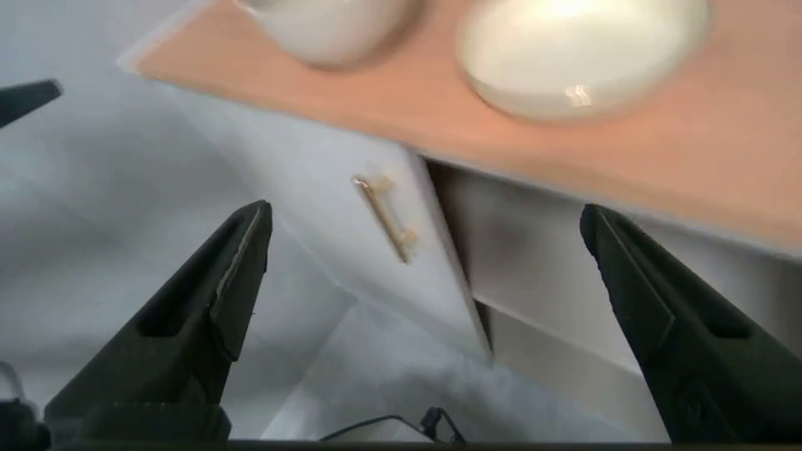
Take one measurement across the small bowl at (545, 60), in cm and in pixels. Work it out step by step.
True size ≈ 14.1 cm
Endpoints: (458, 60), (683, 60)
Apparent size = 683 - 458 = 225 px
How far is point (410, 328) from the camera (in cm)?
103.2
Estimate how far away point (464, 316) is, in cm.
64.1
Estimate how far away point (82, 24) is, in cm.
47.5
